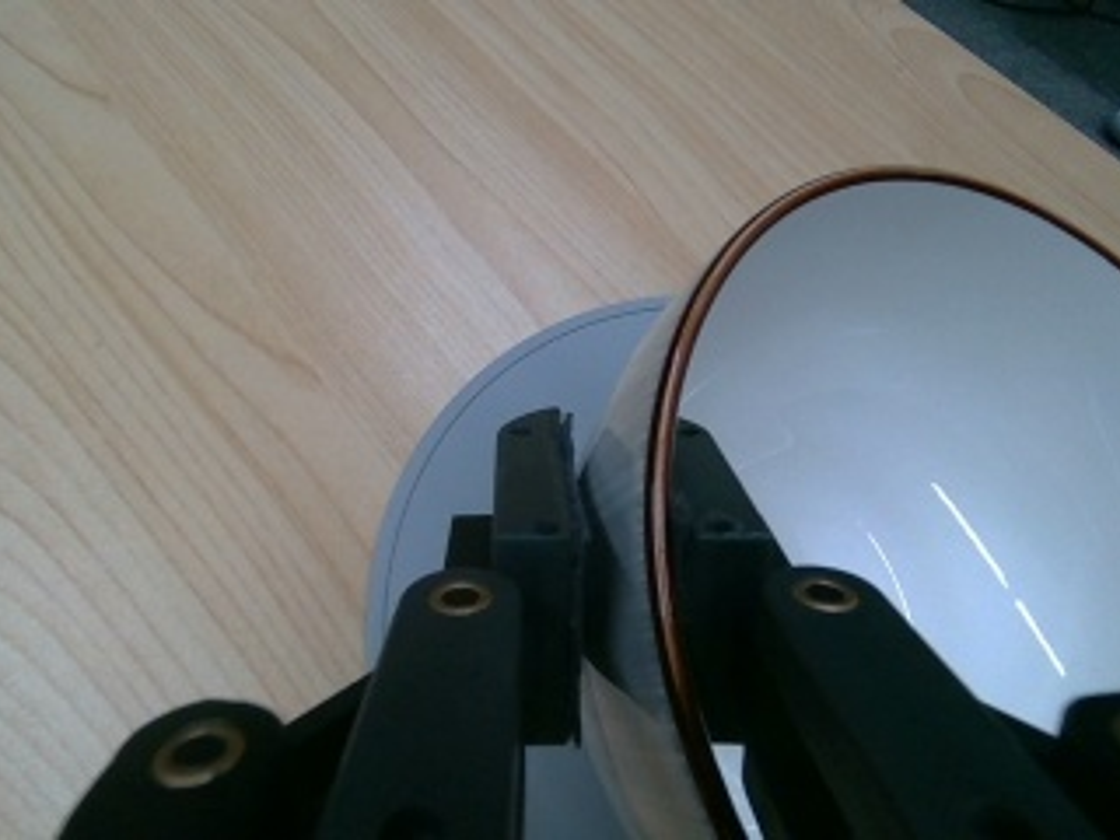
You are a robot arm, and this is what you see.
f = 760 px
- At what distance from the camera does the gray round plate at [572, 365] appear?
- around 18.7 cm
